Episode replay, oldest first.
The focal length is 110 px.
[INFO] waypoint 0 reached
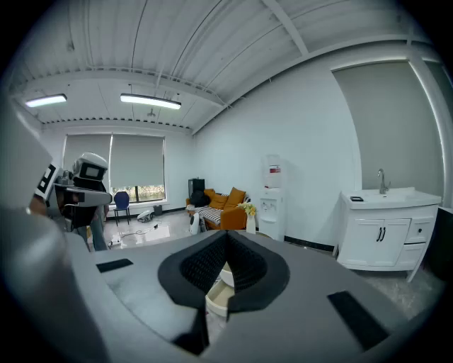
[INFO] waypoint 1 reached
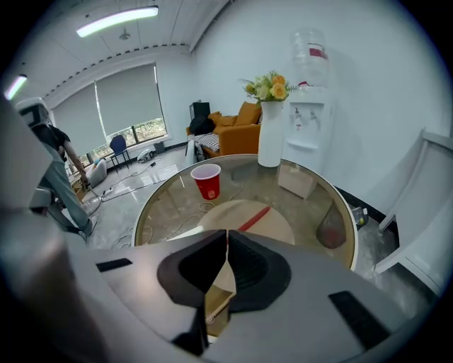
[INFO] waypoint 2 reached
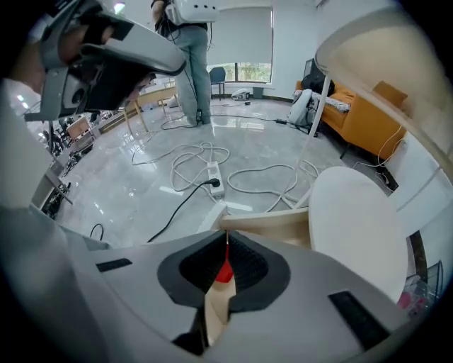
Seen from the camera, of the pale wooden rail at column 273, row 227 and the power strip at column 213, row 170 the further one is the power strip.
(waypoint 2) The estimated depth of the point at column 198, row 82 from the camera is 0.78 m.
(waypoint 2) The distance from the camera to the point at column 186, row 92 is 0.81 m.
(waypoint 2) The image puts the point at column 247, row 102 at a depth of 1.69 m.
